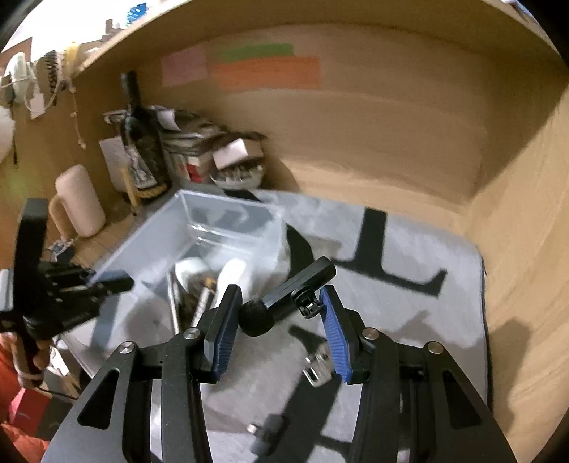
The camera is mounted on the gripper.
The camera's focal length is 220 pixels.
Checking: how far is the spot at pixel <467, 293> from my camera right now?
230 mm
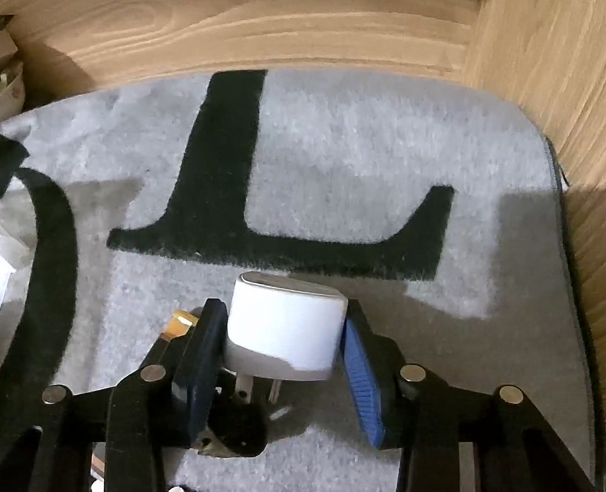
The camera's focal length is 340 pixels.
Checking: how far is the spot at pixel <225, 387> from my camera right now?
100 mm
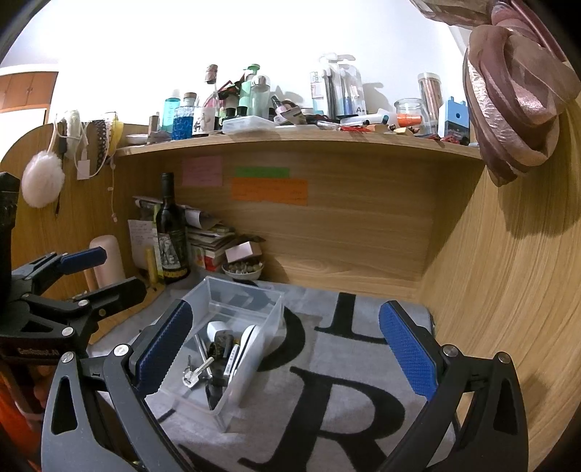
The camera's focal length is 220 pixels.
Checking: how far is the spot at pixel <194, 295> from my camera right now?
388 mm
